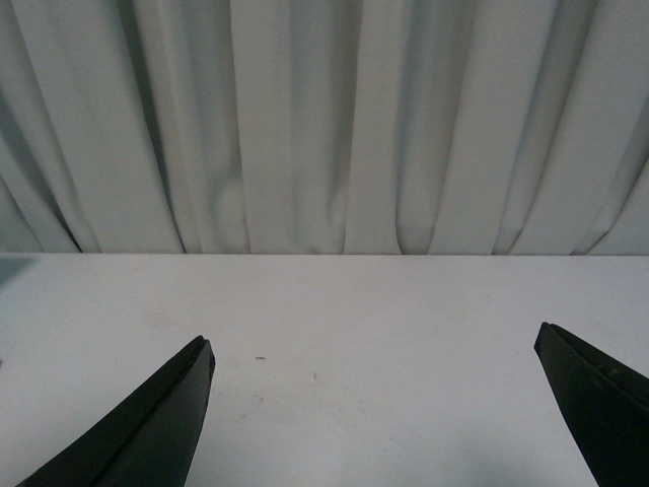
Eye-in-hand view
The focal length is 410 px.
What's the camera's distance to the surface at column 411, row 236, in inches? approximately 23.8 inches
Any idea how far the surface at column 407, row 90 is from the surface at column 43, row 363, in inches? approximately 20.2 inches
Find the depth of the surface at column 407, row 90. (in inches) approximately 18.4 inches
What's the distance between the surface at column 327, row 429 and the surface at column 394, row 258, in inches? approximately 12.2 inches
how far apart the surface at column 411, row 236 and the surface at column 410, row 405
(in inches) approximately 10.9 inches
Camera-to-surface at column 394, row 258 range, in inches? approximately 24.3 inches
